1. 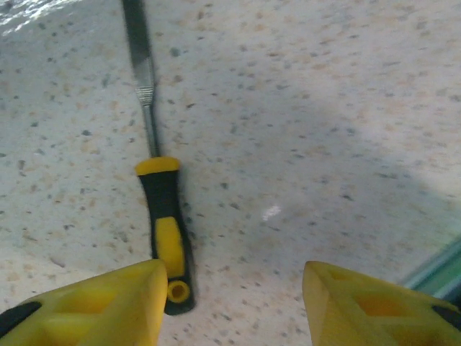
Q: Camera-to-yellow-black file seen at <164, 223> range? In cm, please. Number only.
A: 10.2
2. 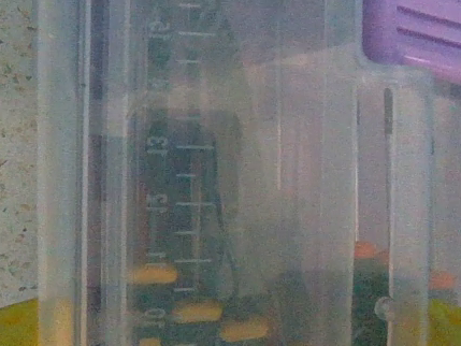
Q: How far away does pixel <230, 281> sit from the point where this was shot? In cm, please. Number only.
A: 8.3
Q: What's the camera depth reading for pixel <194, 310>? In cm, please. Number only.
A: 8.1
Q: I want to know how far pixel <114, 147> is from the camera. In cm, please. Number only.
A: 7.5
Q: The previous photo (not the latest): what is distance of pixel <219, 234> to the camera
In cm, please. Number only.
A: 12.1
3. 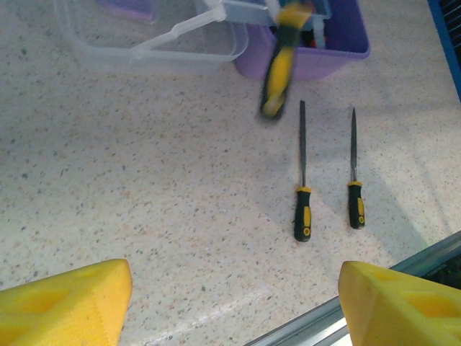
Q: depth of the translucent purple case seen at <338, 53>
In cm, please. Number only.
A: 29.9
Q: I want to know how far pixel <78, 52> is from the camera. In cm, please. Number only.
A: 23.4
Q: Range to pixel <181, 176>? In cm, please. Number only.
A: 26.9
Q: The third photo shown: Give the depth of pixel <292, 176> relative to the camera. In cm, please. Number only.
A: 32.8
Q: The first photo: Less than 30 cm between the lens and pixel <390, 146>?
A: Yes.
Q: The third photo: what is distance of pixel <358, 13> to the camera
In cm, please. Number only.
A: 33.0
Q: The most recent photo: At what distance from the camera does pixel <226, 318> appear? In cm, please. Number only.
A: 26.1
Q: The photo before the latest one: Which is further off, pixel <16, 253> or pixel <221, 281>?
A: pixel <16, 253>
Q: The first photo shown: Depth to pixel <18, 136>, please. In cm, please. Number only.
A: 10.1
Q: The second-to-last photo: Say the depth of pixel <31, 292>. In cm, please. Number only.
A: 18.1
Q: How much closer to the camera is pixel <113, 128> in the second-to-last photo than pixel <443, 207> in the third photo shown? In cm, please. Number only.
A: 37.8
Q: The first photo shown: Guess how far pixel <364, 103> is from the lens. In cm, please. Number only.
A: 12.8
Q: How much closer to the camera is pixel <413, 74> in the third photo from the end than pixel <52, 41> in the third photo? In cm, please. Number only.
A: 11.0
